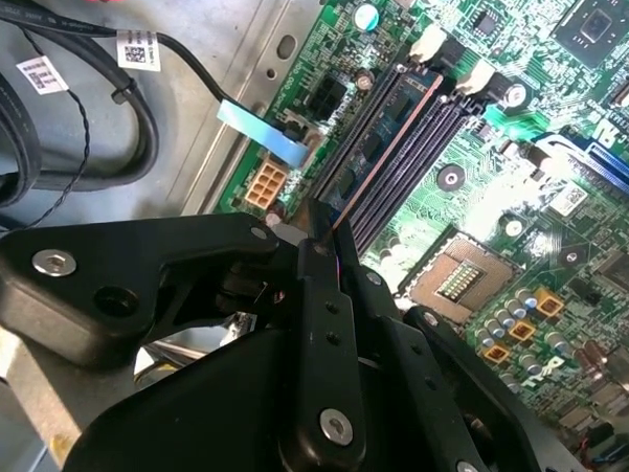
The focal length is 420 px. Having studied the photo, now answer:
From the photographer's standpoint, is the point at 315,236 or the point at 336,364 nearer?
the point at 336,364

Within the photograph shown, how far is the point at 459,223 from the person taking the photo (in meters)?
0.188

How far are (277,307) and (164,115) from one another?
0.362ft

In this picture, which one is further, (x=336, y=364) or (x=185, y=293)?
(x=185, y=293)

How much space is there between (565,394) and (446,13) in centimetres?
22.0

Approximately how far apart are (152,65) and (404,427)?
13.4 centimetres

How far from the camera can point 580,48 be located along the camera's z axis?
0.506 ft

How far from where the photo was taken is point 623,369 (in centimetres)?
22.4

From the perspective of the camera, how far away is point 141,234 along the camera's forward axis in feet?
0.286

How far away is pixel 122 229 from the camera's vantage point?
85 mm

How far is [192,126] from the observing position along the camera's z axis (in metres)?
0.177

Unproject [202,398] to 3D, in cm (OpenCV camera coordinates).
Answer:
(-1.8, 2.6, 6.6)

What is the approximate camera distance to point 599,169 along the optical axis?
16.7 cm

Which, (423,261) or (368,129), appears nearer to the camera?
(368,129)

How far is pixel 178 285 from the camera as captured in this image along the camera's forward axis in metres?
0.092

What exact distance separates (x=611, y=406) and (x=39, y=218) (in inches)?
12.65

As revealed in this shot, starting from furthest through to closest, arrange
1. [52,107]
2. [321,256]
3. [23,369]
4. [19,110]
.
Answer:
[52,107], [19,110], [321,256], [23,369]

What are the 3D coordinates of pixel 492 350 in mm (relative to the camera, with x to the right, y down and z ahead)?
(92, 59, 214)

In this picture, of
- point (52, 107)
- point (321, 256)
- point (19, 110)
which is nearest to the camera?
point (321, 256)

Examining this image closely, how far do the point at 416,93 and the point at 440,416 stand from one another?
0.388 ft

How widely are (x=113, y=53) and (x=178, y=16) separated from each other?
1.15 inches

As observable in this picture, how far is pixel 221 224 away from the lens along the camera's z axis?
107mm

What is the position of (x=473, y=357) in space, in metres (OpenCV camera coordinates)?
(0.041, 0.032, 0.108)
